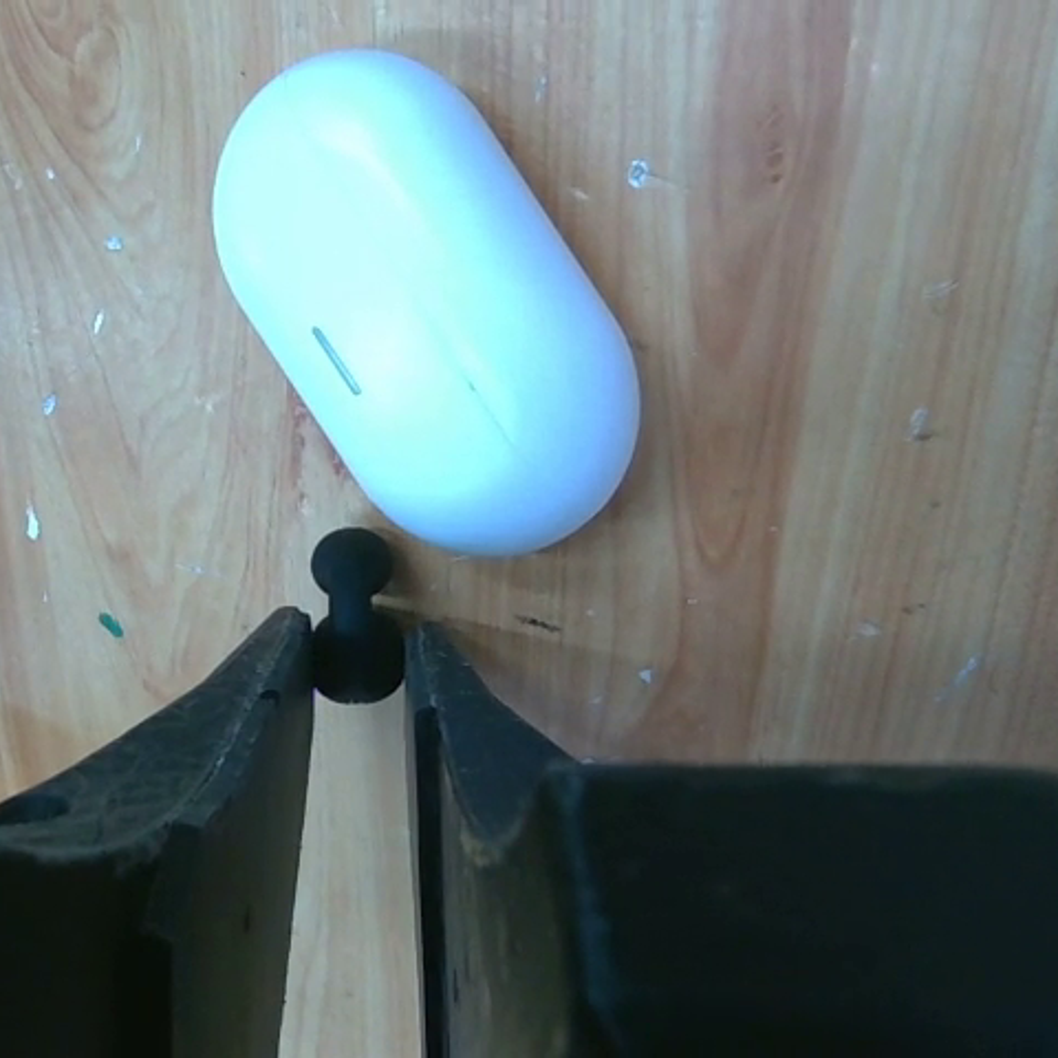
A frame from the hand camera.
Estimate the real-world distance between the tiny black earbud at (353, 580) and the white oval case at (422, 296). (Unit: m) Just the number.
0.052

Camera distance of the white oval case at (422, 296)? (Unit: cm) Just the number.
10.9

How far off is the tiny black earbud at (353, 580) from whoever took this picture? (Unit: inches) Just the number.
5.7

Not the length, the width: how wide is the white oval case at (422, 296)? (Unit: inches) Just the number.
1.5

